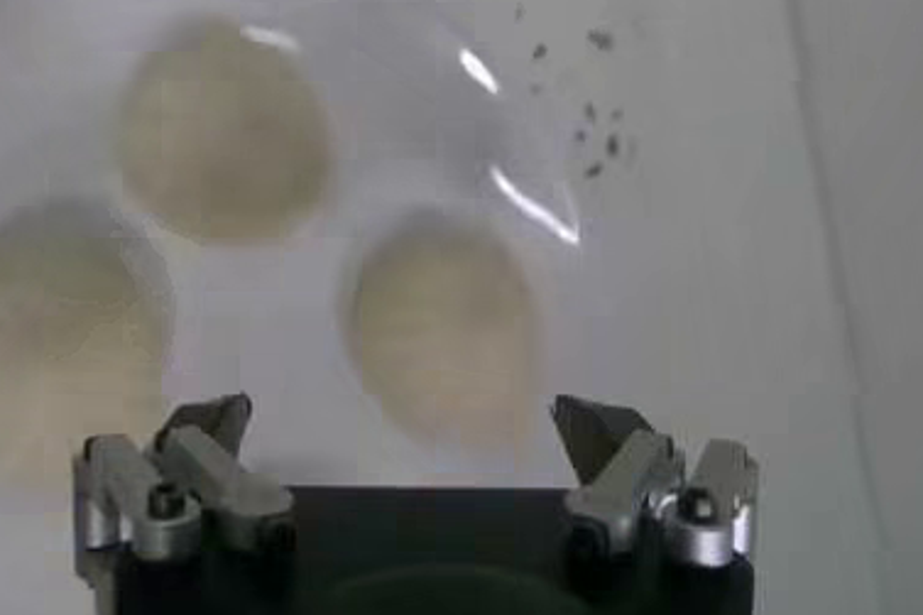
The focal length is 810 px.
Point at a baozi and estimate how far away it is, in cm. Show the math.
Location: (444, 332)
Opposite edges: (441, 211), (441, 444)
Size in pixels = 444 − 211 = 233 px
Real size ≈ 9.9 cm
Distance from the camera = focal length × real size / size in pixels = 810 × 9.9 / 233 = 34.4 cm
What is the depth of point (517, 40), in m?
0.398
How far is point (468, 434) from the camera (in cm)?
34.8
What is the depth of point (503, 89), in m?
0.389
